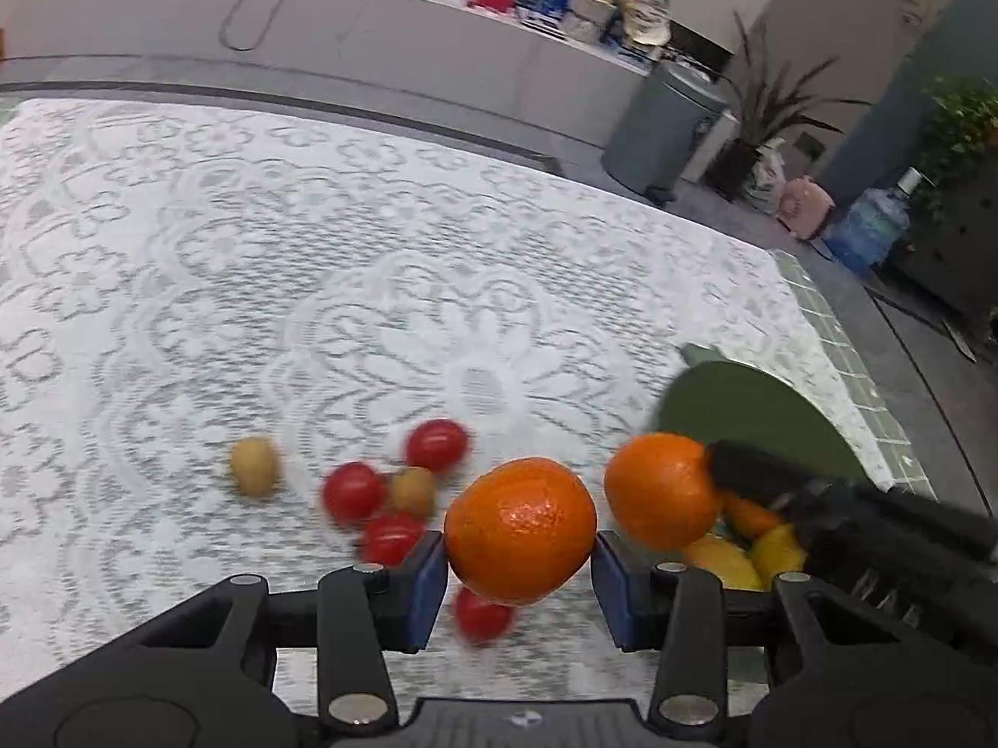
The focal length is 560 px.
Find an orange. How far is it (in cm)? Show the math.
Location: (520, 528)
Edge pixels: (465, 585), (575, 476)
Size in pixels = sqrt((575 - 465)**2 + (585 - 476)**2) = 155 px
Actual size ~ 4.0 cm
Depth = focal length * actual size / size in pixels = 560 * 4.0 / 155 = 14.5 cm
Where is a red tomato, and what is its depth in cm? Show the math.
Location: (436, 443)
Edge pixels: (408, 435), (464, 453)
Size in pixels = sqrt((464 - 408)**2 + (453 - 435)**2) = 59 px
Actual size ~ 3.0 cm
Depth = focal length * actual size / size in pixels = 560 * 3.0 / 59 = 28.5 cm
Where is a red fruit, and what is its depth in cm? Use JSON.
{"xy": [482, 620], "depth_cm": 23.7}
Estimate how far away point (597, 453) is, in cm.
35.4
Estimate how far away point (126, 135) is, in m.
0.349
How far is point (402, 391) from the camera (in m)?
0.319
